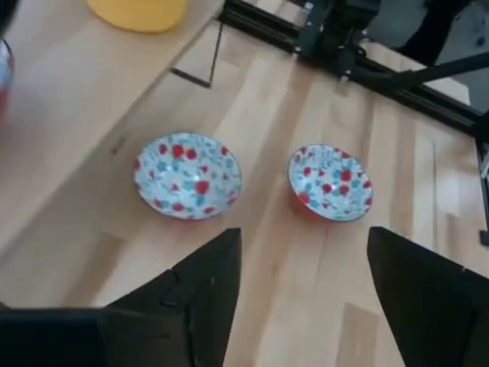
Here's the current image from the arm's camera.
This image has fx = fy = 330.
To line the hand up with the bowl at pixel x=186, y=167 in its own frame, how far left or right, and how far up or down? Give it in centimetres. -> Left: 12.9 centimetres, down: 6.6 centimetres
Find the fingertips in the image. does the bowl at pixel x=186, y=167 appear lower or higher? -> Higher
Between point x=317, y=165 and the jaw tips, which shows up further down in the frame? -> The jaw tips
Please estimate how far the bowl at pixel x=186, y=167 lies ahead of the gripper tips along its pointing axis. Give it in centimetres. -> 31.0 centimetres
